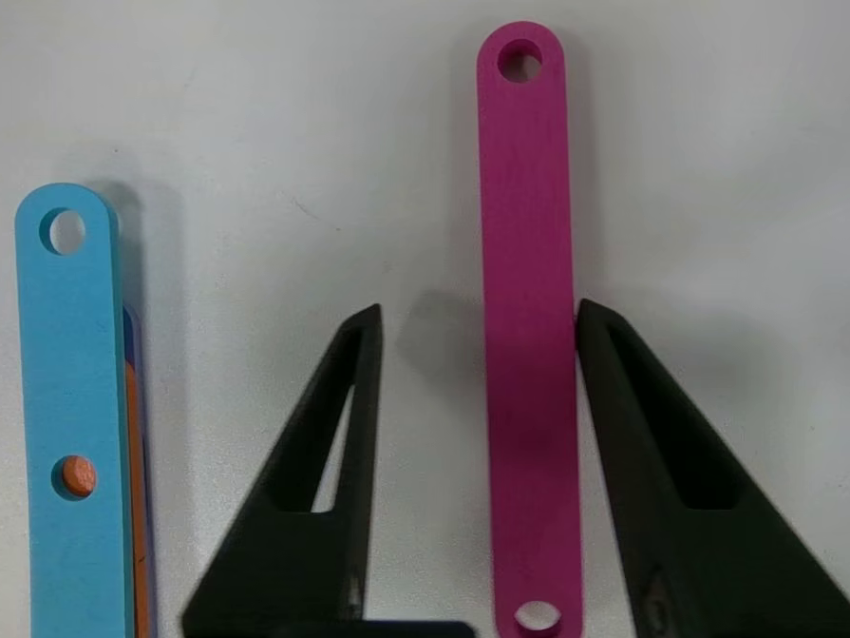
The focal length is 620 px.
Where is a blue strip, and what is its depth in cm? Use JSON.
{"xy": [70, 307], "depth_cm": 12.4}
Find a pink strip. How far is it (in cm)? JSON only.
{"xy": [522, 107], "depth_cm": 12.4}
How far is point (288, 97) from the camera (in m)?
0.134
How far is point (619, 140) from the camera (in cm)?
13.1
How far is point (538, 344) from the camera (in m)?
0.124
